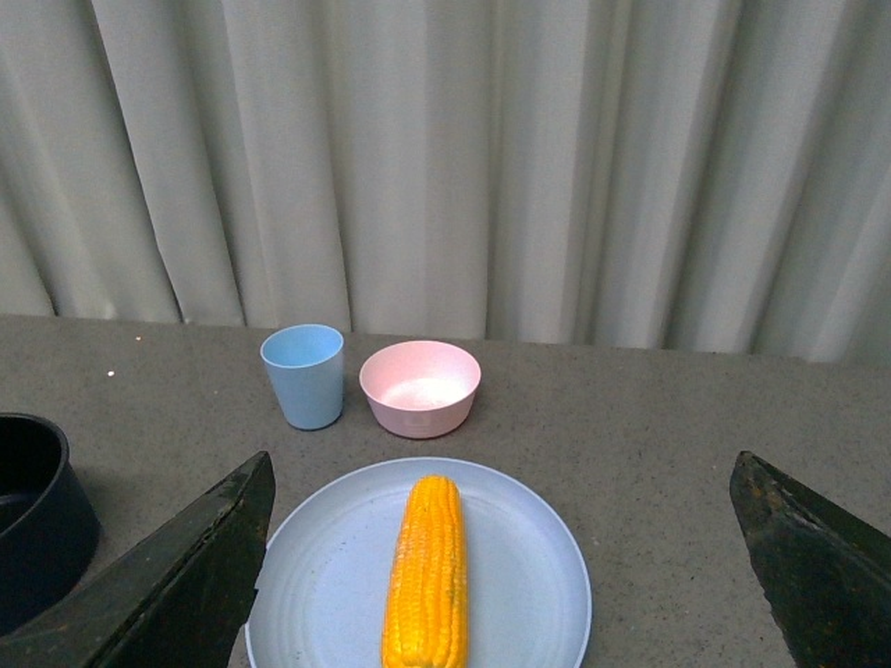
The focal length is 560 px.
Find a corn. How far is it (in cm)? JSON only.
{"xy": [428, 571], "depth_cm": 34.7}
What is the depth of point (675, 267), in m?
0.644
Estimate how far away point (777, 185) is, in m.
0.571
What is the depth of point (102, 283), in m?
0.706
